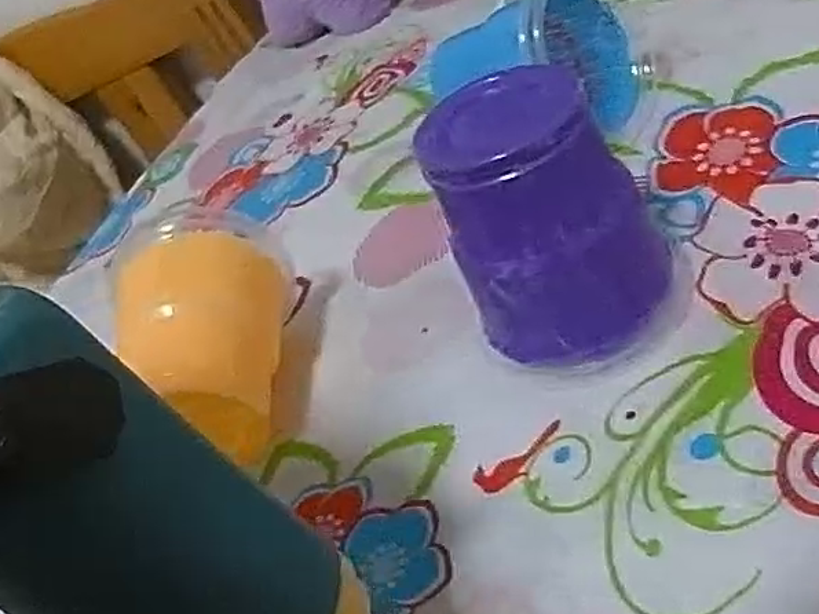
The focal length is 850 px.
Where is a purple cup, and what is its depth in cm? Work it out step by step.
Position in the image: (562, 253)
Opposite edges: (493, 76), (603, 359)
Apparent size = sqrt((603 - 493)**2 + (359 - 76)**2) = 304 px
Actual size ~ 9.2 cm
Distance = focal length * actual size / apparent size = 850 * 9.2 / 304 = 25.7 cm
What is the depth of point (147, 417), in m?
0.152
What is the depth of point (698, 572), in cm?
20.1
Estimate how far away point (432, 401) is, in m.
0.286
